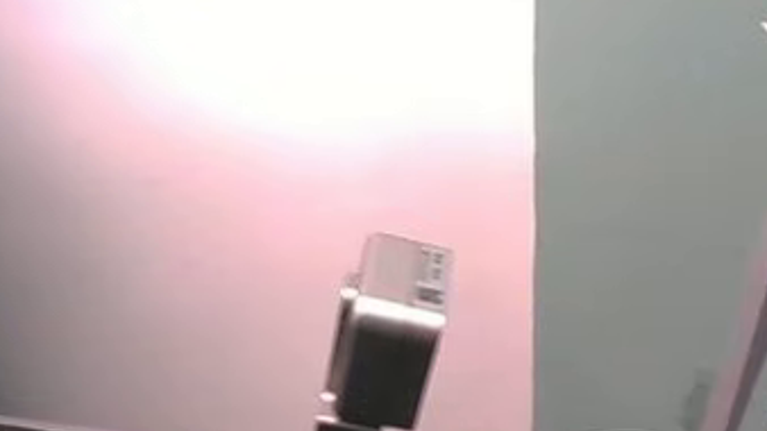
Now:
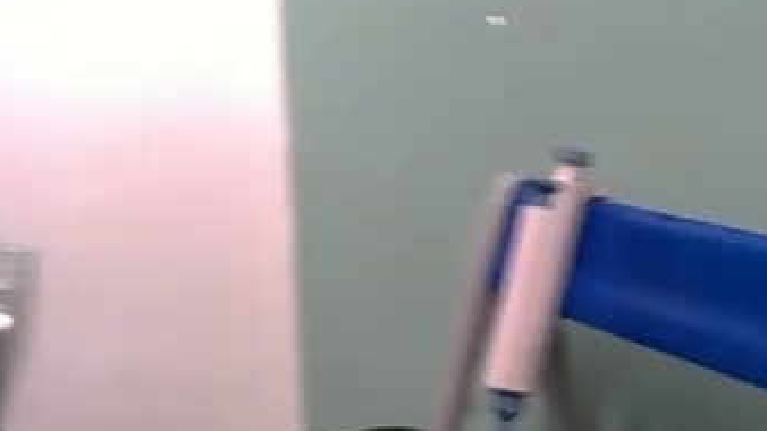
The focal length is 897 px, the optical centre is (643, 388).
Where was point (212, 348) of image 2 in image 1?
[457, 349]
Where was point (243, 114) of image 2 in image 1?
[497, 127]
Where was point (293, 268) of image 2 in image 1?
[533, 275]
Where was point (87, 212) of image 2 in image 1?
[358, 219]
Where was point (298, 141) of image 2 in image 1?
[545, 152]
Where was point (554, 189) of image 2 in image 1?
out of view
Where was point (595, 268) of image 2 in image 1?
out of view
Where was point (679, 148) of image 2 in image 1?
out of view
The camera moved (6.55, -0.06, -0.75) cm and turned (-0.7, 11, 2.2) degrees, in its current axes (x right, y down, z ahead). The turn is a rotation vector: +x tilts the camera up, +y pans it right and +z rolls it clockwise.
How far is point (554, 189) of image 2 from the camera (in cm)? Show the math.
Match in image 1: out of view, so can't triangulate
Estimated depth ≈ 47.7 cm
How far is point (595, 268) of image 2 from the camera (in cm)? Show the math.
Match in image 1: out of view, so can't triangulate
Estimated depth ≈ 48.3 cm
